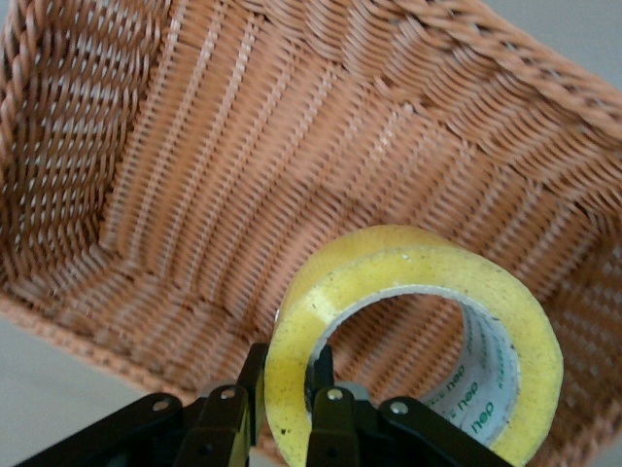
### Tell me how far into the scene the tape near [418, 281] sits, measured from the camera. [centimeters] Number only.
13

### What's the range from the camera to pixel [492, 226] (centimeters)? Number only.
22

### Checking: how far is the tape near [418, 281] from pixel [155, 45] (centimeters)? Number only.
19

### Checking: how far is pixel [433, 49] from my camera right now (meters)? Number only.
0.16

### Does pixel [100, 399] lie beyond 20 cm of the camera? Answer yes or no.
yes

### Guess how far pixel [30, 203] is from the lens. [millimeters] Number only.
203

